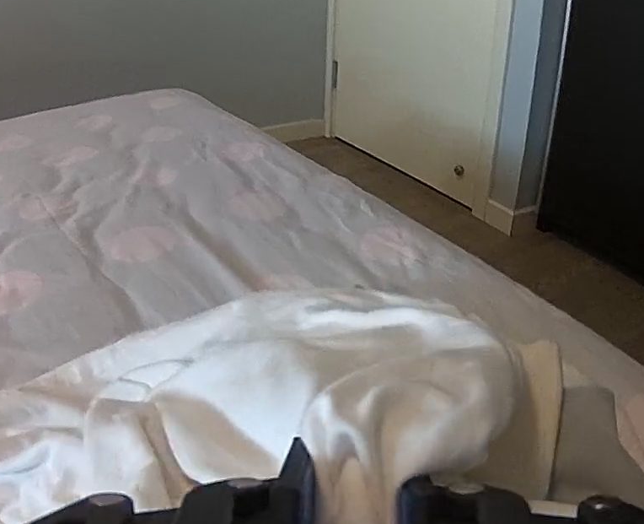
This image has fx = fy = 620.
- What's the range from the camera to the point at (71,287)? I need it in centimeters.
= 56.5
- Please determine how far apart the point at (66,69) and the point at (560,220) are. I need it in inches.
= 59.1
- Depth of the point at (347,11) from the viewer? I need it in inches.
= 82.5
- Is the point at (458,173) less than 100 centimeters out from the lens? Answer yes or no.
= no
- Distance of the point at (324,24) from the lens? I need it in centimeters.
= 216.2
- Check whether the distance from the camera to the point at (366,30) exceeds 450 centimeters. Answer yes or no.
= no
